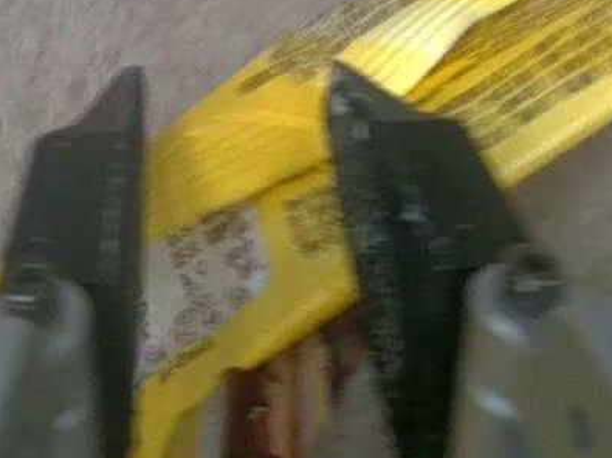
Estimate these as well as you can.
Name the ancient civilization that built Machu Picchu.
The Inca civilization built Machu Picchu.
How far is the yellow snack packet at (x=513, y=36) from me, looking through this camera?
155 mm
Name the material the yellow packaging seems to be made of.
Thin plastic film.
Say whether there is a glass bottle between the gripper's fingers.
No, there isn't a glass bottle between the fingers.
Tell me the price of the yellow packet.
Can't tell from the photo.
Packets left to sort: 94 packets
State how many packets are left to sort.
There are 94 packets left to sort.
